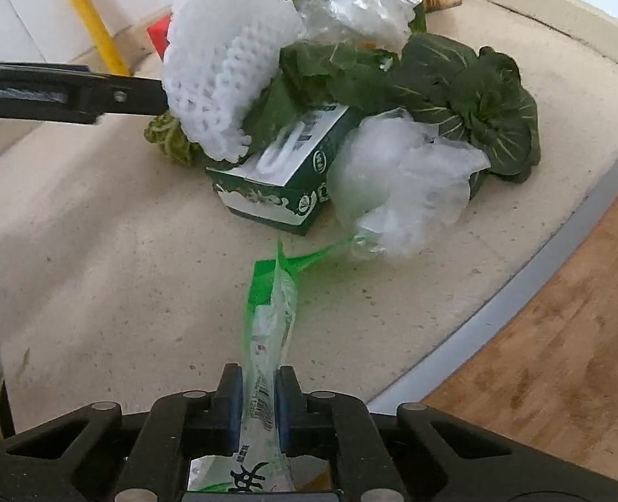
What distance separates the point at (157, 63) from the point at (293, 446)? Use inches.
About 17.0 inches.
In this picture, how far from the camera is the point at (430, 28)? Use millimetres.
Its depth is about 353 millimetres.
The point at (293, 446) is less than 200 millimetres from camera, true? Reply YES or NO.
YES
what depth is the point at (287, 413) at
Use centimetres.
That's 9.0 centimetres.
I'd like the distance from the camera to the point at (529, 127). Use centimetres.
Looks like 21.5 centimetres.
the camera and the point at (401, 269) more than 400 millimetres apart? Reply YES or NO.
NO
